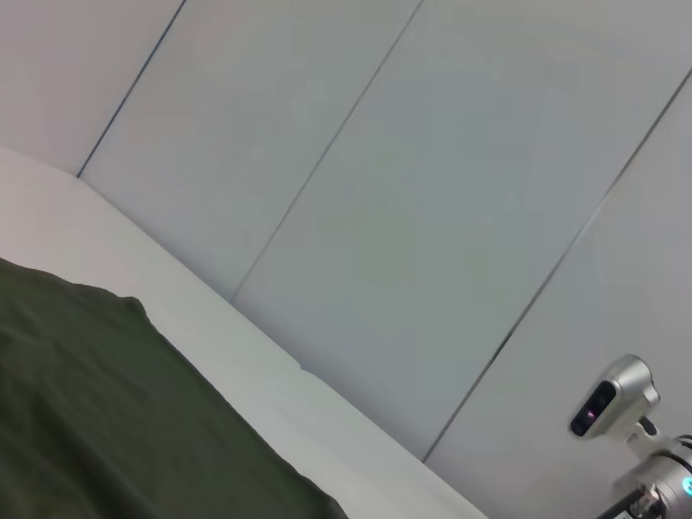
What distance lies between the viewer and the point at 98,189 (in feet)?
4.080

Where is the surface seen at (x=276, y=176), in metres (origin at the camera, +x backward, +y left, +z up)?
(-1.116, 0.109, 0.131)

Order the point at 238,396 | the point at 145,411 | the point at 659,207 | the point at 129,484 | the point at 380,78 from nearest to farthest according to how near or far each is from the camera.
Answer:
the point at 129,484 → the point at 145,411 → the point at 238,396 → the point at 659,207 → the point at 380,78

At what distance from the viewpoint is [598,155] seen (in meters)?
0.931

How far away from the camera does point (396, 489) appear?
75.7 cm

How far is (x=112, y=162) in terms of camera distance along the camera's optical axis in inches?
48.94

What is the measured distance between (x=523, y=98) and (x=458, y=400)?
0.422 m

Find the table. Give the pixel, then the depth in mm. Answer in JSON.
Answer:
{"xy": [205, 338], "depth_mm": 841}

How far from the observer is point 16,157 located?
1.100 metres

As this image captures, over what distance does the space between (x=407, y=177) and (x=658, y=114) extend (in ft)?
1.094

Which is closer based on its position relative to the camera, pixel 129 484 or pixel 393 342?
pixel 129 484

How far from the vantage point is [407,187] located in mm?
1027

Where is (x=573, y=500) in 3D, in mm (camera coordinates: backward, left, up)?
(-869, -276, -294)

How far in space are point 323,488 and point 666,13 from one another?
74.0 centimetres

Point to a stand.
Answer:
(612, 407)

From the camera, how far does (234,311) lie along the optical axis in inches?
41.99

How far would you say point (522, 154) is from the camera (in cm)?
96.9

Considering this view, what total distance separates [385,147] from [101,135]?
0.527 m

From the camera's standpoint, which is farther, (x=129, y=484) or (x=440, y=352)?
(x=440, y=352)
